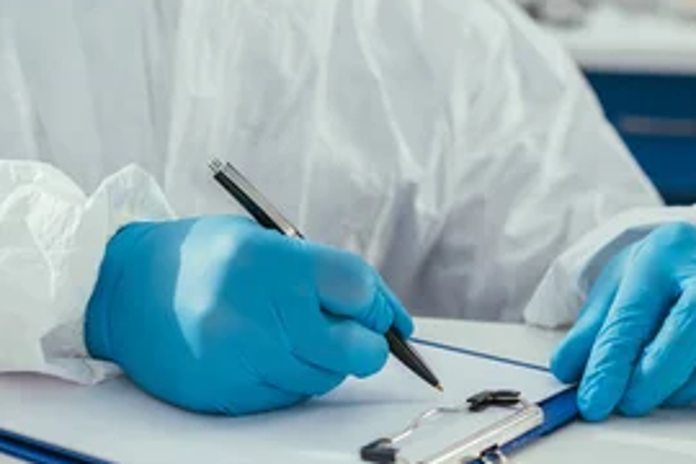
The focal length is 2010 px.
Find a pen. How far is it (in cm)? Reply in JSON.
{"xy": [292, 230], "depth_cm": 85.8}
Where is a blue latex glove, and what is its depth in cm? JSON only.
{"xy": [235, 315], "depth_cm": 80.0}
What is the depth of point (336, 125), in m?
1.117
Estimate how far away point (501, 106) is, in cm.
115.7
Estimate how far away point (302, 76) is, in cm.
109.2
